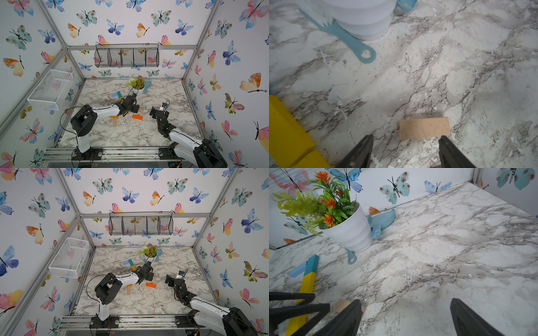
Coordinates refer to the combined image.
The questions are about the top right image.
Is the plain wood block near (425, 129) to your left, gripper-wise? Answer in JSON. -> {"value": false}
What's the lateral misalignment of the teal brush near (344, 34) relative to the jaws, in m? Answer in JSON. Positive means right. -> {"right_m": -0.11}
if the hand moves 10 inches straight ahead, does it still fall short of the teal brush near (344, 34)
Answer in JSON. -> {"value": false}
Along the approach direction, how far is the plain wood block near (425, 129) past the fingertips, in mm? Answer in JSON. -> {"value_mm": 34}
